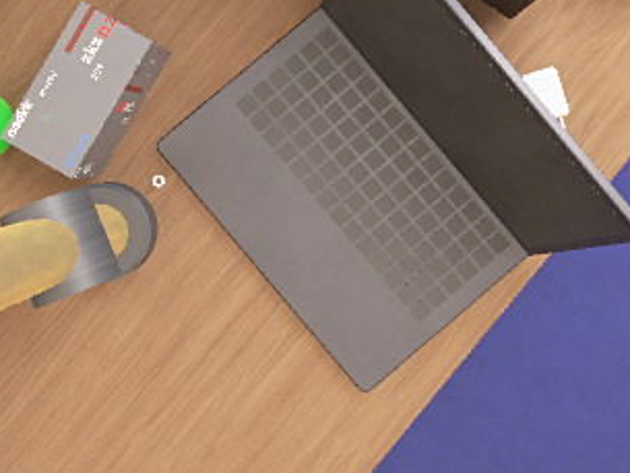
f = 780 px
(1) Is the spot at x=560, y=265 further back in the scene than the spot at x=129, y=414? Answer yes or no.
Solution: Yes
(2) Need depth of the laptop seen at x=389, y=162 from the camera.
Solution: 715mm
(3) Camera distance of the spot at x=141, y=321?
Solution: 754mm
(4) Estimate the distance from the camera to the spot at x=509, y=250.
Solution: 719mm
